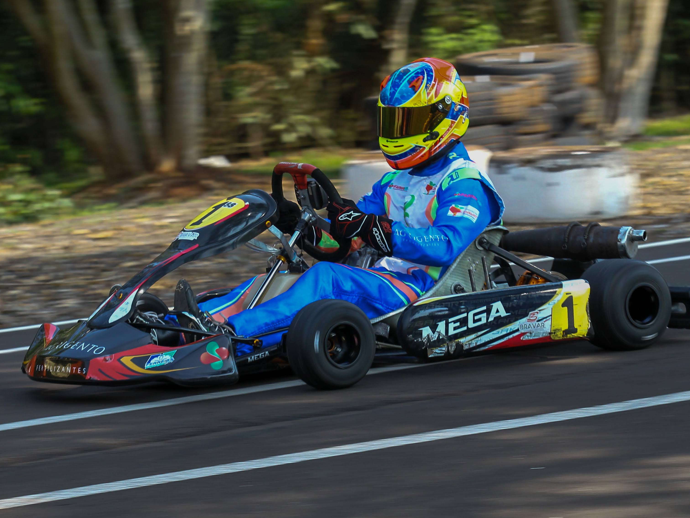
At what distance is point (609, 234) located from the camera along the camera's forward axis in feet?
49.0

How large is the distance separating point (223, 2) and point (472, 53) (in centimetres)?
1143

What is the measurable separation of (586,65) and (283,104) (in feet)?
54.5

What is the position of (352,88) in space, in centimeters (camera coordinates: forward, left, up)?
(5098, -13, 301)

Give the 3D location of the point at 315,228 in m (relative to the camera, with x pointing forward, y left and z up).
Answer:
(14.32, 0.15, 0.15)

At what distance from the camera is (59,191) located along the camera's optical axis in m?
35.9

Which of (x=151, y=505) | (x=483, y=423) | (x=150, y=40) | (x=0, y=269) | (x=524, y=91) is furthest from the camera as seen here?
(x=150, y=40)

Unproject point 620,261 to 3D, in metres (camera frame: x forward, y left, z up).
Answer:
(14.69, -1.41, -0.01)

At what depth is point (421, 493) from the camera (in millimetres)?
10076

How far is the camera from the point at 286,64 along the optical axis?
48578mm

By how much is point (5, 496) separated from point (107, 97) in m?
24.8

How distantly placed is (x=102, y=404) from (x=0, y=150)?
3280 centimetres

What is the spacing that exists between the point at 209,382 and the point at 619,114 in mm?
27226

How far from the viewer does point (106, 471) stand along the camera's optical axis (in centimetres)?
1116

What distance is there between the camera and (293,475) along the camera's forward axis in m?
10.7

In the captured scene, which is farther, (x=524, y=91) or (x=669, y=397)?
(x=524, y=91)

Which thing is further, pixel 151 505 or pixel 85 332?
pixel 85 332

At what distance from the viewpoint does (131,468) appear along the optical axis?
11.2 m

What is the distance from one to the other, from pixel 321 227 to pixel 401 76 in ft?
3.61

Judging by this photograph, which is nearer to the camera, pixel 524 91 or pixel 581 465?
pixel 581 465

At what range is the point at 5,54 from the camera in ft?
148

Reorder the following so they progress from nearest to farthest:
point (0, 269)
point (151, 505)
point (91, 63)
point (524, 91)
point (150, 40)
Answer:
point (151, 505) → point (0, 269) → point (524, 91) → point (91, 63) → point (150, 40)

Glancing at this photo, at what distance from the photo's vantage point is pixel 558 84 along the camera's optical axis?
100ft
